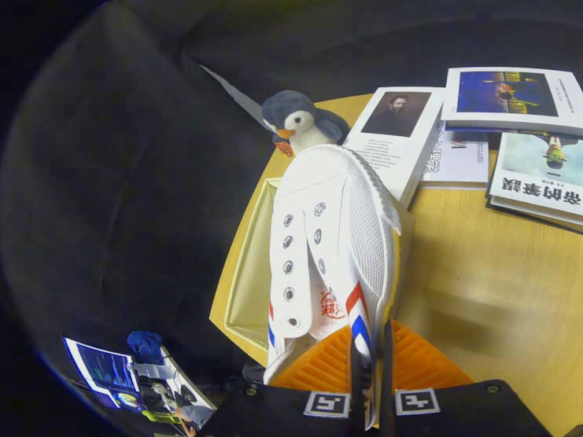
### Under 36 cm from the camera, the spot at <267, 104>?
no

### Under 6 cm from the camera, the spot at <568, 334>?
no

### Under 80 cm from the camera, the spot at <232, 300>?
yes

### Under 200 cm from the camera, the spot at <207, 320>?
yes

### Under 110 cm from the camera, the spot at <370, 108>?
yes

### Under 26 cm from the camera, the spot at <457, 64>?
no

